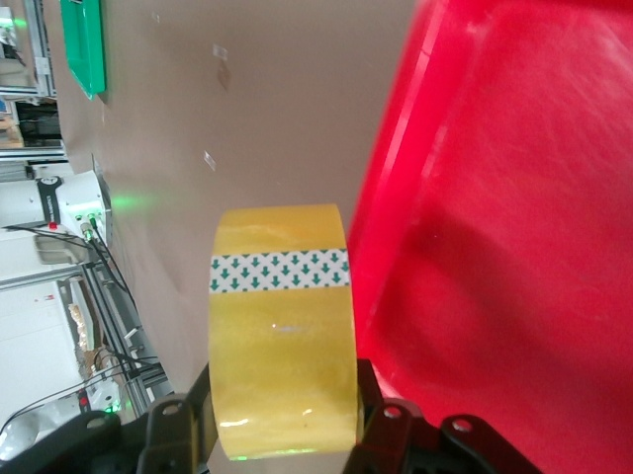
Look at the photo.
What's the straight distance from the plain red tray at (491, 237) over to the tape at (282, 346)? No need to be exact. Roughly 15 centimeters.
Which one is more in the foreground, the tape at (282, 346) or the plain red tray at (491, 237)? The tape.
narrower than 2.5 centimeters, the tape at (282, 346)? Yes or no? No.
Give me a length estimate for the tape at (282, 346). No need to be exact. Roughly 9 centimeters.
